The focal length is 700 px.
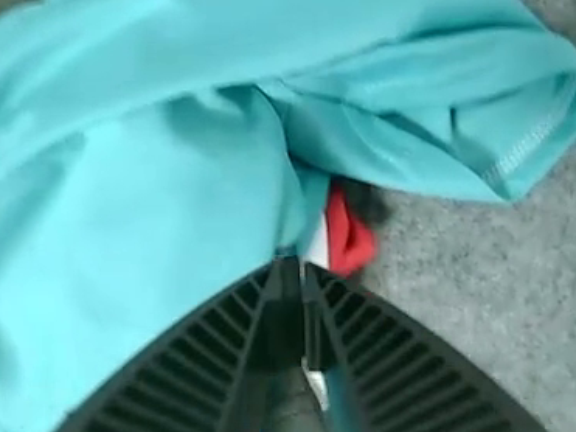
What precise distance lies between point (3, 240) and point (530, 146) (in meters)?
0.173

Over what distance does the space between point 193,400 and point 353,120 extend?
0.153 m

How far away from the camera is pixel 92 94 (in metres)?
0.202

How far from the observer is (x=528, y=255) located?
0.264 m

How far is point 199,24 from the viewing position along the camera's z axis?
21.1cm

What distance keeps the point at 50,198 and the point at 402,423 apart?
138 millimetres

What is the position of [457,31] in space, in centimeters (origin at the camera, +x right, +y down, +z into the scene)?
(5.9, -6.4, 23.9)

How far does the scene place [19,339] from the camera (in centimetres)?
20.0

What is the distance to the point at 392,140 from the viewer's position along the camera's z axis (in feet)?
0.786

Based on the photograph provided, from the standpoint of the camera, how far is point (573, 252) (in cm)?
26.2

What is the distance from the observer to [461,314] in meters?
0.270

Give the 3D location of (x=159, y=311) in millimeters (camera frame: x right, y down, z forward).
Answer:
(-35, 25, 197)

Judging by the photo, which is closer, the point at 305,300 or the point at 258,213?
the point at 305,300

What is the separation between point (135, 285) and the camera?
0.648ft

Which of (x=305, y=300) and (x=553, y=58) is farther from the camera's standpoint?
(x=553, y=58)

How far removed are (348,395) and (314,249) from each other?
13.6cm

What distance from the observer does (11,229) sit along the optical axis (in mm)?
199

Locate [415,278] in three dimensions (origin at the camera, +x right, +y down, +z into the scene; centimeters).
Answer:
(4.8, 2.4, 27.0)

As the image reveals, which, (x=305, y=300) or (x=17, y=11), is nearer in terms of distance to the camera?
(x=305, y=300)

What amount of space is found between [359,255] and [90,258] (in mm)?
94

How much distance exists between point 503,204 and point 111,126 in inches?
5.63
